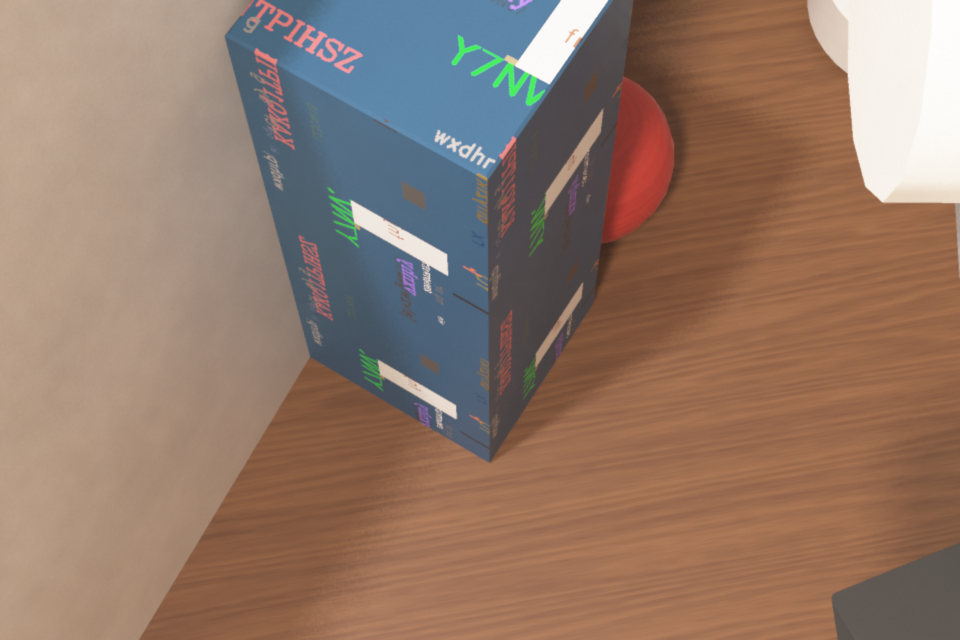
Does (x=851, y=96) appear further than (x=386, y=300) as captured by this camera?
No

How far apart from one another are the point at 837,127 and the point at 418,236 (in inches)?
9.31

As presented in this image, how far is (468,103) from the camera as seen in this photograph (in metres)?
0.39

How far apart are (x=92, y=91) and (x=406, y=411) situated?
0.790 feet

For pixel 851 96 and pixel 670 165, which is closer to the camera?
pixel 851 96

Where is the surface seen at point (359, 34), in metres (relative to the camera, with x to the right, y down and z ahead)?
(-0.028, -0.065, 0.395)

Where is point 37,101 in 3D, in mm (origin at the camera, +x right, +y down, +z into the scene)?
(-85, -42, 330)

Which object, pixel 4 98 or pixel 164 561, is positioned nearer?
pixel 4 98

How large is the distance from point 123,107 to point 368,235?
0.332ft

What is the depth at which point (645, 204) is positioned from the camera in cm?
56.5

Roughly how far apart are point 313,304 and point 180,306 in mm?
85

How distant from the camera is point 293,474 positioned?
56.6cm

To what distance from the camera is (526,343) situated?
1.700 ft

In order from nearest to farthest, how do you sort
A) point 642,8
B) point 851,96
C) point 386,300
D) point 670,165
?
1. point 851,96
2. point 386,300
3. point 670,165
4. point 642,8

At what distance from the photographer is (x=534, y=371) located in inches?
21.81

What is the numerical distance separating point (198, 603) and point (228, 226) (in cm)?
15.1

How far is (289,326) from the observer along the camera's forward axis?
0.55 metres

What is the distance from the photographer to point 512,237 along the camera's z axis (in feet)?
1.41

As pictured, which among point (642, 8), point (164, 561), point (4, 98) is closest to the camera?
point (4, 98)

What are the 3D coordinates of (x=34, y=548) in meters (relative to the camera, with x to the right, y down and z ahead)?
(-0.111, 0.057, 0.430)

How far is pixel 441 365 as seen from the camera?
50.9 cm

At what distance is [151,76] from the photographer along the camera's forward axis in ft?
1.22

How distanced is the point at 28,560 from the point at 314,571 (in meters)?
0.14
